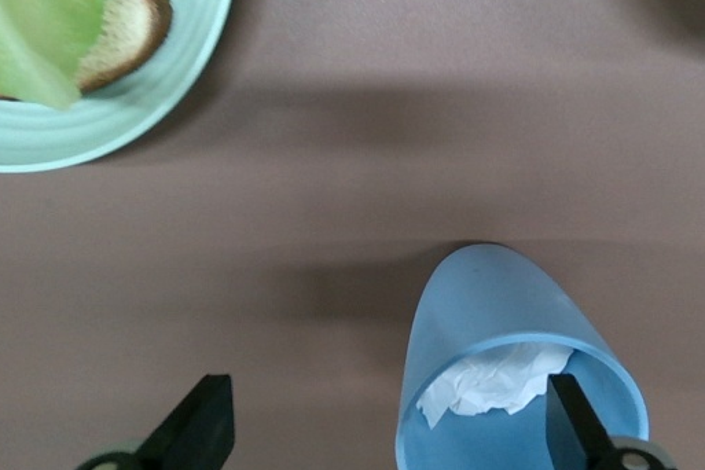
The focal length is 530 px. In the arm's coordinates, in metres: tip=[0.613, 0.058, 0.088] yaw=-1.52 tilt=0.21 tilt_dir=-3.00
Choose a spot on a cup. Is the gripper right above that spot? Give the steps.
Cup: at (489, 298)
Going straight down, the gripper lands at: (398, 256)
Error right in the picture ≈ 0.035 m
Error up in the picture ≈ 0.013 m, ignoring height (the point only appears below the landing spot because of the viewpoint)
Picture right, in the arm's axes = (cos(yaw), sin(yaw)) = (cos(-1.52), sin(-1.52)) = (0.051, -0.999)
Picture up, in the arm's axes = (-sin(yaw), cos(yaw)) = (0.999, 0.051)
Move = error right * picture right + error up * picture up = 0.035 * (0.051, -0.999) + 0.013 * (0.999, 0.051) = (0.015, -0.034) m
New position = tip + move = (0.613, 0.058) + (0.015, -0.034) = (0.628, 0.024) m
Length of the move = sqrt(0.015^2 + (-0.034)^2) = 0.037 m
Lined up (within 0.02 m)? 0.037 >= 0.02, so no
